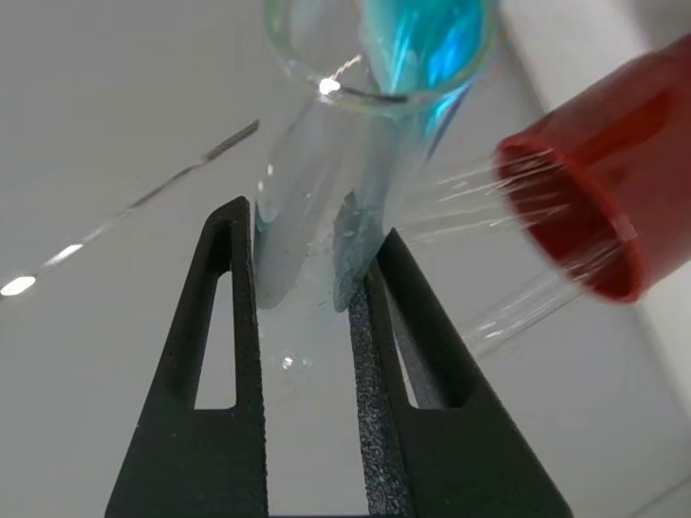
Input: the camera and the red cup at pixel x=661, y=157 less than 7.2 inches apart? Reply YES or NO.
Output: NO
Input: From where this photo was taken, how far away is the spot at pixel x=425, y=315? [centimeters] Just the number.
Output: 10.0
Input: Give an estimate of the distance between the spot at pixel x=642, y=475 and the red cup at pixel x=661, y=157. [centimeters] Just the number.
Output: 37.1
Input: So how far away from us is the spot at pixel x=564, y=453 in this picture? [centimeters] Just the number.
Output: 49.6
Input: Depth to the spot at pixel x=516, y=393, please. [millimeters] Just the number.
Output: 471
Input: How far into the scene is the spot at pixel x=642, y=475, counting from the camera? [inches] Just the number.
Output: 20.6
